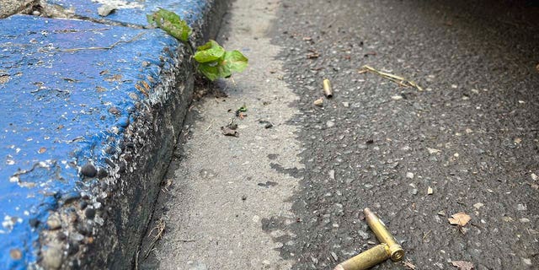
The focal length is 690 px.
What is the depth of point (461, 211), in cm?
45.1
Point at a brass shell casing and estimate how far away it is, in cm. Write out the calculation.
Location: (383, 234)
Opposite edges: (365, 208), (401, 258)
Apparent span = √((401 − 365)² + (258 − 208)²) = 62 px
Physical span ≈ 3.8 cm
Distance = focal length × physical span / apparent span = 690 × 3.8 / 62 = 42.3 cm
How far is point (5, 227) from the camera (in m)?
0.352
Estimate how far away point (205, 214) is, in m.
0.445
